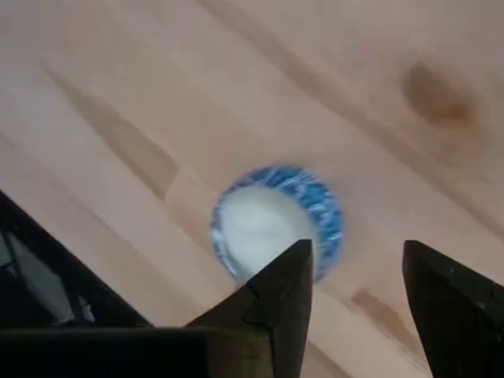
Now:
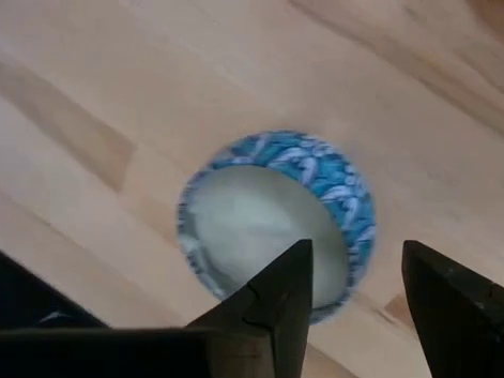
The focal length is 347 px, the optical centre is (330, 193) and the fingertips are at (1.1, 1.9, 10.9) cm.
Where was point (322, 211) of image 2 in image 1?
[304, 219]
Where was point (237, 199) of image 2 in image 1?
[252, 209]
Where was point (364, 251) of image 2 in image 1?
[333, 247]
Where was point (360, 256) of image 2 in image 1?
[329, 249]
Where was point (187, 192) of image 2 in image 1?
[220, 201]
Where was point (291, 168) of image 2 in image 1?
[289, 190]
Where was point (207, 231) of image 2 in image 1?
[229, 229]
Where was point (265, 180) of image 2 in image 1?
[272, 197]
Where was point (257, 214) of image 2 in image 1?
[265, 220]
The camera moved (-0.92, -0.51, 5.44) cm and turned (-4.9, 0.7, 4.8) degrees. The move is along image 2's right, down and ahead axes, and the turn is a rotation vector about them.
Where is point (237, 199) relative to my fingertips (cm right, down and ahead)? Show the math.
In image 1: (252, 209)
Lens distortion: small
With the camera's turn undone = (252, 209) rotated by (4.9, -0.7, -4.8) degrees = (248, 186)
Parallax in y = 186 - 199 = -13 px
Pixels from centre = 186 - 193 = -7 px
Depth = (focal length × move down - pixels from centre × move ahead) / parallax = (347 × (-0.51) - (-7) × 5.44) / (-13) = (-176.97 - (-38.08)) / (-13) = -138.89 / (-13) = 10.7 cm
Right of the camera = (x - centre x) × depth / focal length = (237 - 330) × 10.7 / 347 = -2.9 cm
Down from the camera = (y - centre y) × depth / focal length = (199 - 193) × 10.7 / 347 = 0.2 cm
Offset = (right, down, depth) - fingertips = (-2.9, 0.2, 10.7) - (1.1, 1.9, 10.9) = (-4.0, -1.7, -0.2) cm
Would closing now pinch that exact spot? maybe
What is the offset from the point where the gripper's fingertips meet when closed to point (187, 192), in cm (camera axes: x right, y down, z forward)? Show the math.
In image 1: (220, 201)
Lens distortion: small
With the camera's turn undone = (220, 201) rotated by (4.9, -0.7, -4.8) degrees = (215, 181)
Parallax in x = 215 - 187 = 28 px
Pixels from centre = 215 - 330 = -115 px
Depth = (focal length × move right - pixels from centre × move ahead) / parallax = (347 × (-0.92) - (-115) × 5.44) / 28 = (-319.24 - (-625.6)) / 28 = 306.36 / 28 = 10.9 cm
Right of the camera = (x - centre x) × depth / focal length = (187 - 330) × 10.9 / 347 = -4.5 cm
Down from the camera = (y - centre y) × depth / focal length = (192 - 193) × 10.9 / 347 = 0.0 cm
Offset = (right, down, depth) - fingertips = (-4.5, 0.0, 10.9) - (1.1, 1.9, 10.9) = (-5.6, -1.9, 0.0) cm
Would closing now pinch that exact spot? no
